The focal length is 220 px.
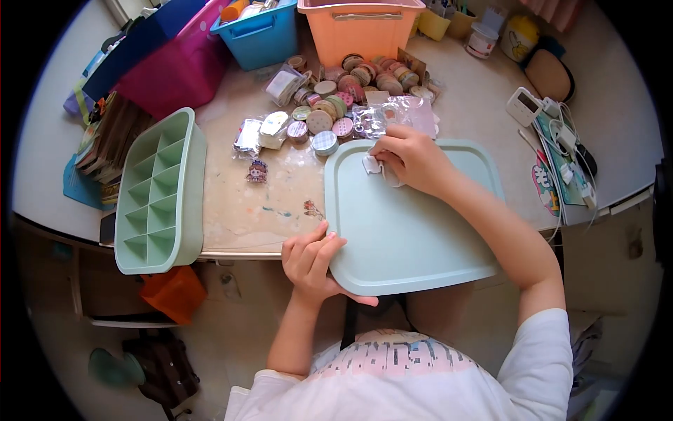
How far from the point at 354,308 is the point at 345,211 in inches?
12.51

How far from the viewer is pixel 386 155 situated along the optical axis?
1.034 feet

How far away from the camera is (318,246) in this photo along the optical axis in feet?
0.854

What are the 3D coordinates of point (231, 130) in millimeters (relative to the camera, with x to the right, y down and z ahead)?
(-220, -163, 362)

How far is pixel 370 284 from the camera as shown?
0.285 meters

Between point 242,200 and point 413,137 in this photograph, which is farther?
point 242,200

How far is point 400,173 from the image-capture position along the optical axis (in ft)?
0.986

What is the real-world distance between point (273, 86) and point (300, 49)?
0.548ft

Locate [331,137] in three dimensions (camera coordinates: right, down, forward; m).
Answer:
(-0.018, -0.118, 0.325)

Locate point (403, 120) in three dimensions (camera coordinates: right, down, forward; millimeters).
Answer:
(103, -154, 327)

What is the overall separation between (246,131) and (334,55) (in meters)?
0.222

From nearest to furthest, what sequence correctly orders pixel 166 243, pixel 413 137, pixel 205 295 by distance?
pixel 413 137, pixel 166 243, pixel 205 295

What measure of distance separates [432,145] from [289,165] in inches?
8.69

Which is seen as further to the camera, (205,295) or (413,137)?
(205,295)

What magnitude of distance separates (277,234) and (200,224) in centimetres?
14.6

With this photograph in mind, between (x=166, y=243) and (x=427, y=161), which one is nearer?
(x=427, y=161)

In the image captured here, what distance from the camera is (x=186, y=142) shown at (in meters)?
0.271

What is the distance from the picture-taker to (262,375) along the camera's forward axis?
271 millimetres

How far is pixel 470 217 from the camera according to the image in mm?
260

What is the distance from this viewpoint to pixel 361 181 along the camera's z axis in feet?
1.072

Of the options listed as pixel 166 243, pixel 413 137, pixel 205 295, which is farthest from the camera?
pixel 205 295

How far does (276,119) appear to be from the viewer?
322 millimetres

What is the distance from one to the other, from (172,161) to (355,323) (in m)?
0.526
